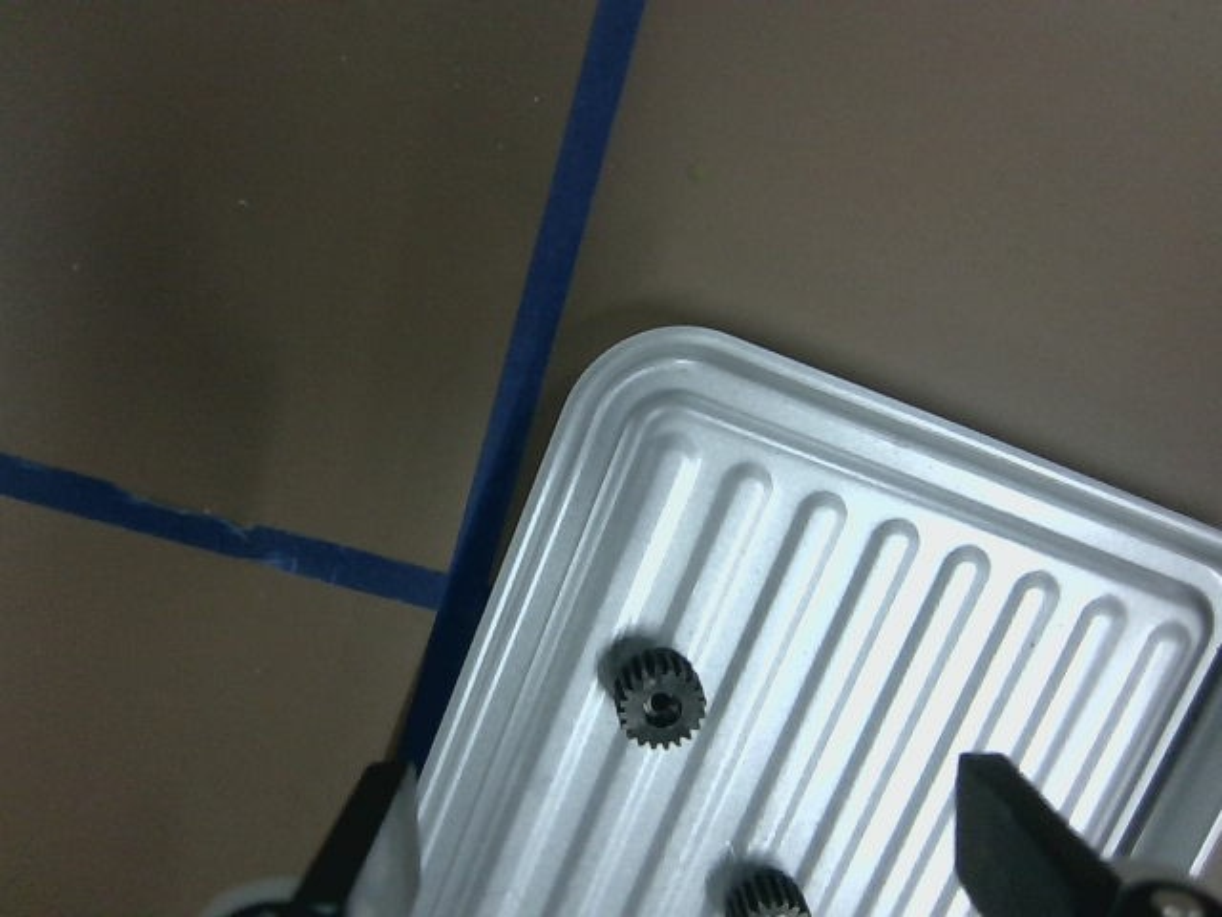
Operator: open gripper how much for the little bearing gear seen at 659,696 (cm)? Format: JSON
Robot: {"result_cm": 2.1}
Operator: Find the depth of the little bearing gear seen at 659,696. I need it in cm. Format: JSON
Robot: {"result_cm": 21.5}
